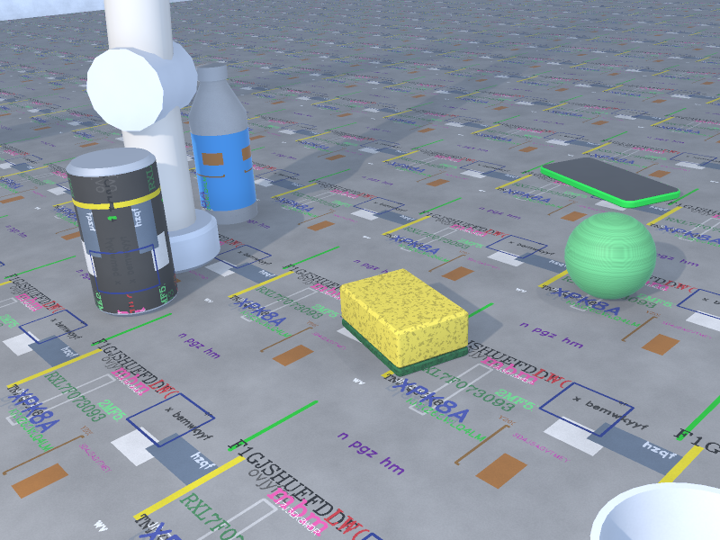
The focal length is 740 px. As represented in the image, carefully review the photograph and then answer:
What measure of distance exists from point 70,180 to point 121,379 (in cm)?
15.7

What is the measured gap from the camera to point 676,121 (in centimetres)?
106.2

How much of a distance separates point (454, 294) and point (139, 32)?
326 millimetres

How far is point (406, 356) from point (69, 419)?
0.22m

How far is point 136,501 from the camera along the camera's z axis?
0.39 metres

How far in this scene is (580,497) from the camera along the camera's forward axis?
14.80 inches

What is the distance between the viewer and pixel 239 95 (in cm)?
141.3

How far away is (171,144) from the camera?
2.075 feet

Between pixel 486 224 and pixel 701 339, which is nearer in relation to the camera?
pixel 701 339

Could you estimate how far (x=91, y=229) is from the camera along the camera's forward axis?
555 mm

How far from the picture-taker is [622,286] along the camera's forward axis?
541mm

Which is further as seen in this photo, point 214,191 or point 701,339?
point 214,191

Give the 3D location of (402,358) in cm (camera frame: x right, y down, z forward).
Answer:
(2.8, 5.8, 48.0)

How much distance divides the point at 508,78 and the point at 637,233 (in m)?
0.96

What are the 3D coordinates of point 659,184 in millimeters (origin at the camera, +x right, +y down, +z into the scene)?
(320, -91, 788)

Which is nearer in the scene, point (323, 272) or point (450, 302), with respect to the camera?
point (450, 302)

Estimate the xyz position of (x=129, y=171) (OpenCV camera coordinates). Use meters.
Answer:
(-0.169, -0.072, 0.540)

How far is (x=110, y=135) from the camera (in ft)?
3.82

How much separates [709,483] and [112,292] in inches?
16.90

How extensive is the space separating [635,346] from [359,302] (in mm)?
192

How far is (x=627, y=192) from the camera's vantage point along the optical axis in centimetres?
77.2

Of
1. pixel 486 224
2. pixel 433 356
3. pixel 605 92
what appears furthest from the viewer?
pixel 605 92

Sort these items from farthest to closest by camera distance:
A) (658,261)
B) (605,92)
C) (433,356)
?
(605,92) → (658,261) → (433,356)
